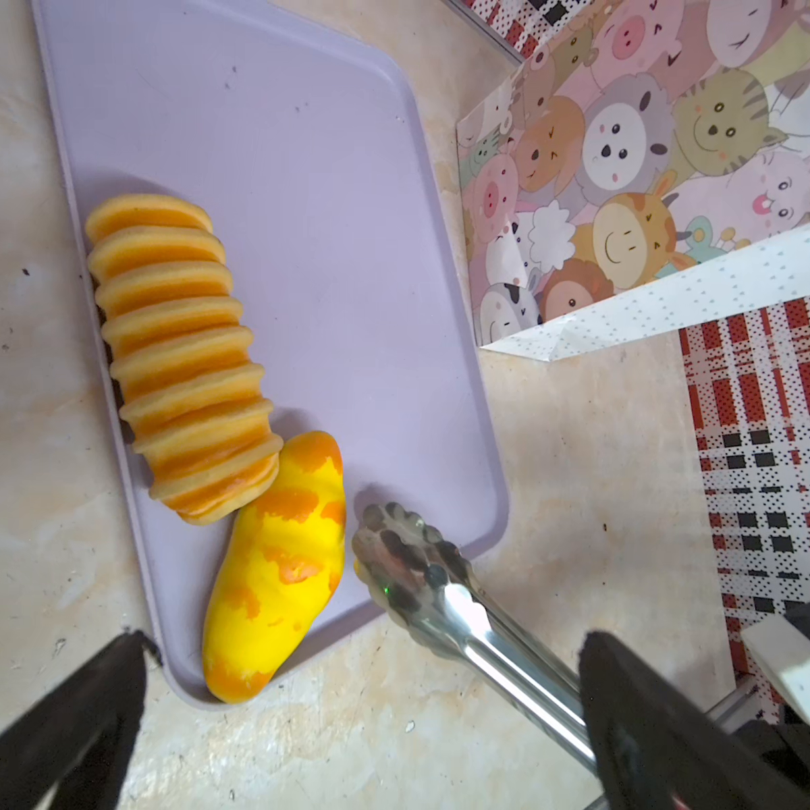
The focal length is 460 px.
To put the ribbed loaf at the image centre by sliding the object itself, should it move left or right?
Right.
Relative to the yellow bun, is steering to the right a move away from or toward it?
Away from.
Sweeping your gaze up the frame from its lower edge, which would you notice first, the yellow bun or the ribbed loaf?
The yellow bun.
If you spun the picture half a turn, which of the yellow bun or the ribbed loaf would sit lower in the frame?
The ribbed loaf.
